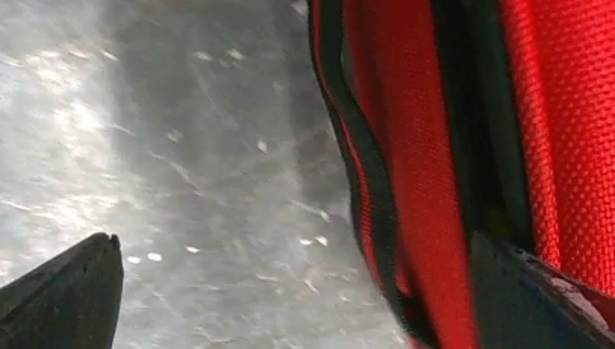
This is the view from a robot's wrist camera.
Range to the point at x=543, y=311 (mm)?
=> 104 millimetres
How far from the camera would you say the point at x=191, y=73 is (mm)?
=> 216 millimetres
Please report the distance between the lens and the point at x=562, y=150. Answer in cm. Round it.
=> 14 centimetres
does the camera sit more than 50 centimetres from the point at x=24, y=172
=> No
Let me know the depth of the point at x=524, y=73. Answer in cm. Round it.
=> 14 centimetres
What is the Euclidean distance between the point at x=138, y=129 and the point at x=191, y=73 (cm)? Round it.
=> 3 centimetres
